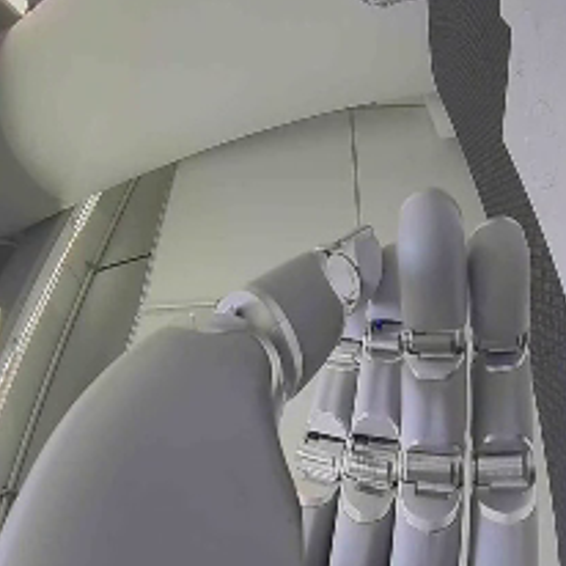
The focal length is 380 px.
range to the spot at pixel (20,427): 1.38 meters
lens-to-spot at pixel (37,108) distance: 1.16 meters
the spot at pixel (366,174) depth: 1.37 meters
